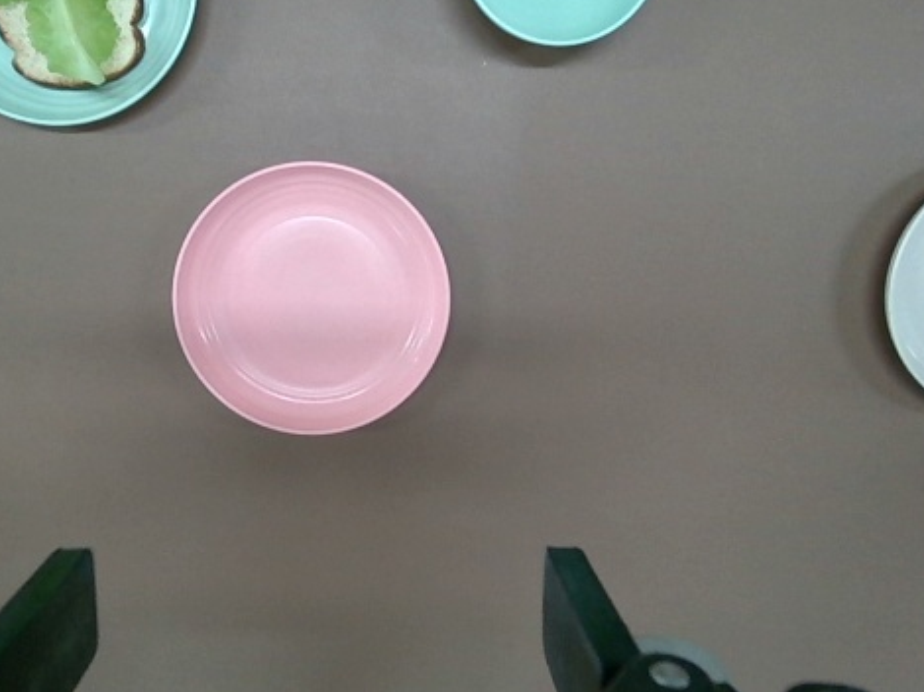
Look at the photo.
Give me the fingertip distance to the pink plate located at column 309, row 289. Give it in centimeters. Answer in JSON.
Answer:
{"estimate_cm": 41.2}
